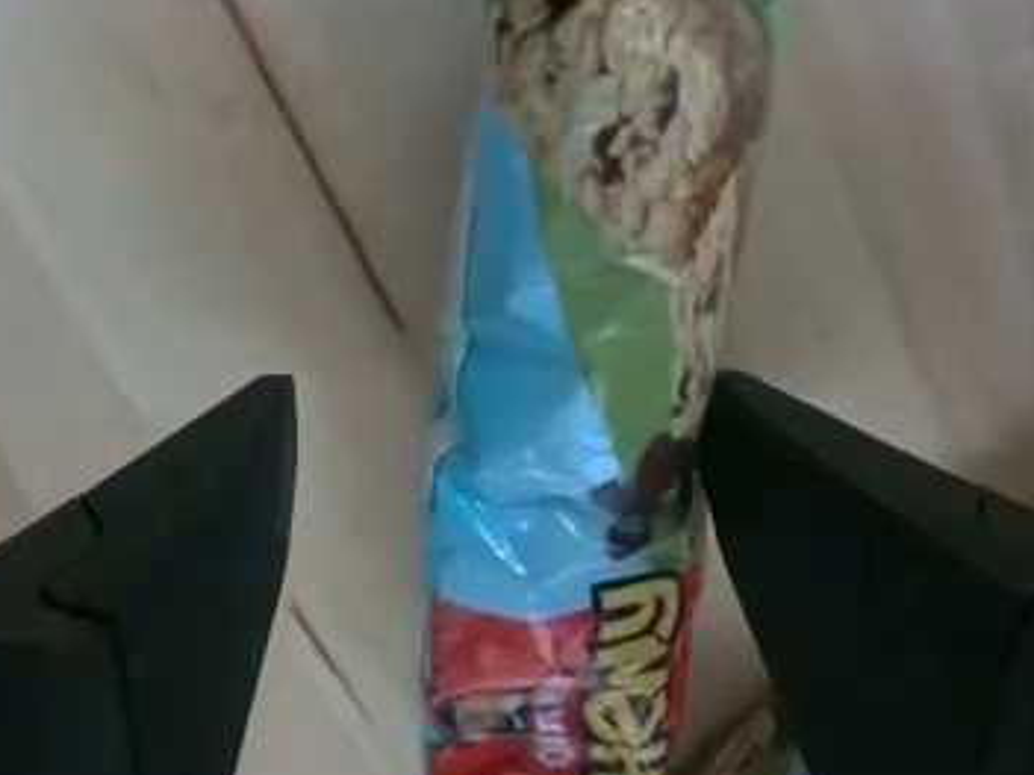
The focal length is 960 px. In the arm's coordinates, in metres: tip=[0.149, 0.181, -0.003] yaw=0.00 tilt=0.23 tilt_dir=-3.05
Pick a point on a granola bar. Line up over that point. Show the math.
Granola bar: pixel (587, 296)
Spot straight below the gripper: (517, 419)
Gap right in the picture ~ 0.008 m
Gap up in the picture ~ 0.024 m
Picture right, in the arm's axes = (cos(yaw), sin(yaw)) = (cos(0.00), sin(0.00)) = (1.000, 0.000)
Picture up, in the arm's axes = (-sin(yaw), cos(yaw)) = (0.000, 1.000)
Move = gap right * picture right + gap up * picture up = 0.008 * (1.000, 0.000) + 0.024 * (0.000, 1.000) = (0.008, 0.024) m
Goal = tip + move = (0.149, 0.181) + (0.008, 0.024) = (0.157, 0.205) m
Distance to move = sqrt(0.008**2 + 0.024**2) = 0.025 m
Lined up before moving (within 0.02 m)? 0.025 >= 0.02, so no
